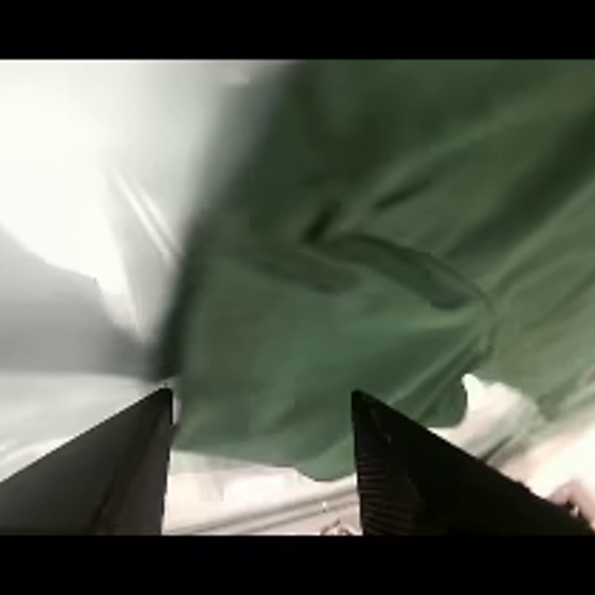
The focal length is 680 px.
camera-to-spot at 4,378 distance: 14.3 cm
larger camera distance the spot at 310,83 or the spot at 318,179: the spot at 318,179
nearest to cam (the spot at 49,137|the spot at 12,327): the spot at 49,137
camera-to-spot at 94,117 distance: 10.5 cm
